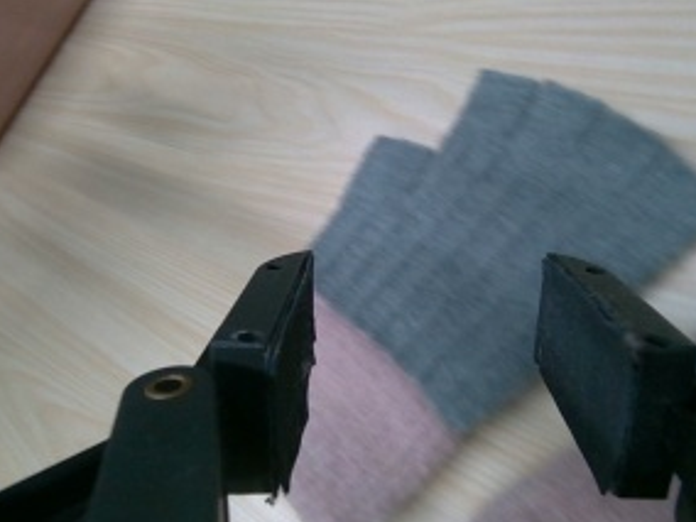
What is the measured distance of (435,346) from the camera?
158 millimetres

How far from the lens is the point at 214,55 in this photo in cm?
29.3

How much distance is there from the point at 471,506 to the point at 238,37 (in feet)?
0.829

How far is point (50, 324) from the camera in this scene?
275 millimetres

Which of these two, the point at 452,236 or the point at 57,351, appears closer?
the point at 452,236

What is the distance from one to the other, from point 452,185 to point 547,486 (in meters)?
0.097

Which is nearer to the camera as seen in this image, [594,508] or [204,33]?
[594,508]

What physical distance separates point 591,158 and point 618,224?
24 mm

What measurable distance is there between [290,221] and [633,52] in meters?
0.141

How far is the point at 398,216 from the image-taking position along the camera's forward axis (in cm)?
18.5

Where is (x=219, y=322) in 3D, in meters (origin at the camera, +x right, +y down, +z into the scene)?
(-0.052, 0.025, 0.221)

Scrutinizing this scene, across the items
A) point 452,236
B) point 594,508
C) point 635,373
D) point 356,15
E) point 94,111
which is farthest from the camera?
point 94,111

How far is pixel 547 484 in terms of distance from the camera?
13.0 cm

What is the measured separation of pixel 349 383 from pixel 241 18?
0.223 metres

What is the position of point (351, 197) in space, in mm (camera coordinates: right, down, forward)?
(2, -24, 201)

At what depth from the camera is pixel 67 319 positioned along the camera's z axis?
27.0 centimetres

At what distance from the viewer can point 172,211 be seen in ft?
0.858

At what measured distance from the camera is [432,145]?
0.201 m

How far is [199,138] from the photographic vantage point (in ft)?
0.893

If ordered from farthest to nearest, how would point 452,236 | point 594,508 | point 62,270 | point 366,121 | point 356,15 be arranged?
point 62,270 → point 356,15 → point 366,121 → point 452,236 → point 594,508

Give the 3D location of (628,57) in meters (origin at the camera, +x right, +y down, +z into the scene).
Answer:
(0.095, -0.069, 0.174)

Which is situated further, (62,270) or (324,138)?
(62,270)
